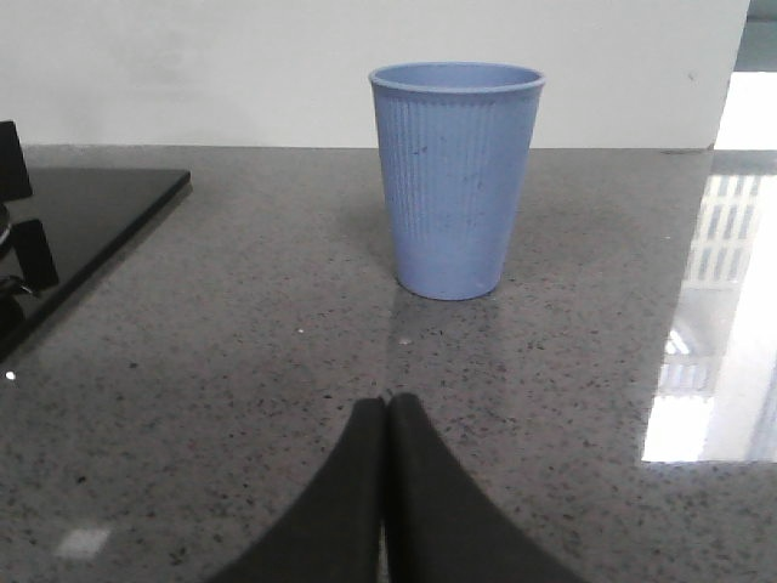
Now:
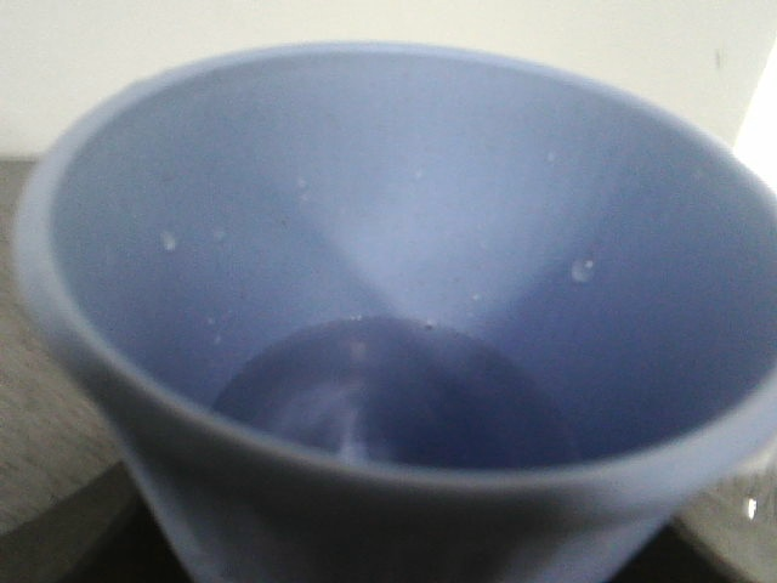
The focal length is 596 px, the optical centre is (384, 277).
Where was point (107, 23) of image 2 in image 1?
[297, 56]
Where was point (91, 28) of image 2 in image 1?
[288, 60]
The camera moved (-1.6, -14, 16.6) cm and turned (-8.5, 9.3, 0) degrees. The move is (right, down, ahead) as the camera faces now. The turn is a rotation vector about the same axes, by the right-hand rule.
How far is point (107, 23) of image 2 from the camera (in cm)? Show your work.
Same point in image 1: (297, 56)
Lens distortion: small
Corrected for the turn = (297, 56) rotated by (8.5, -9.3, 0) degrees = (184, -63)
Parallax in y = -63 - 23 = -86 px
Pixels from centre = -63 - 277 = -340 px
Depth = (focal length × move down - pixels from centre × move ahead) / parallax = (596 × (-14) - (-340) × 16.6) / (-86) = (-8344 - (-5644)) / (-86) = -2700 / (-86) = 31.4 cm
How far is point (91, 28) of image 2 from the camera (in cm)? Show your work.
Same point in image 1: (288, 60)
Lens distortion: small
Corrected for the turn = (288, 60) rotated by (8.5, -9.3, 0) degrees = (174, -59)
Parallax in y = -59 - 28 = -87 px
Pixels from centre = -59 - 277 = -336 px
Depth = (focal length × move down - pixels from centre × move ahead) / parallax = (596 × (-14) - (-336) × 16.6) / (-87) = (-8344 - (-5577.6)) / (-87) = -2766.4 / (-87) = 31.8 cm
